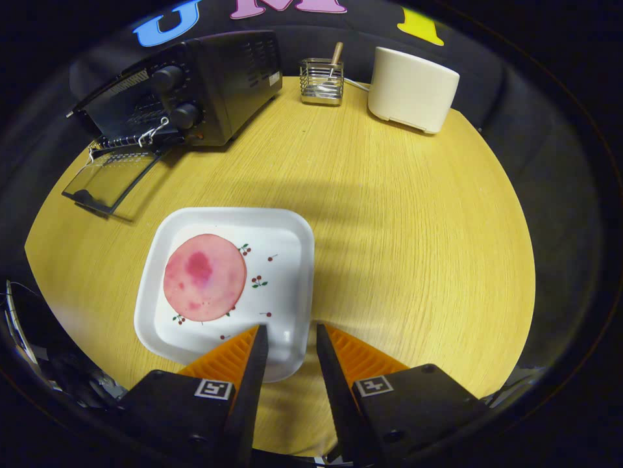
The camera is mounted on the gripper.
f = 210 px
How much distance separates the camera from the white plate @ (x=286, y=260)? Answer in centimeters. 18.2
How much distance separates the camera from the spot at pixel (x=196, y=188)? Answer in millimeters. 223
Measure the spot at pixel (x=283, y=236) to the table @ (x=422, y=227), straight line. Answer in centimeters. 14.5
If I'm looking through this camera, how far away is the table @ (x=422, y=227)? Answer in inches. 8.1
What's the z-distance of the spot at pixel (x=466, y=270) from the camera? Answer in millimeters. 184
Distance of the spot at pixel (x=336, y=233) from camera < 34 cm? Yes.
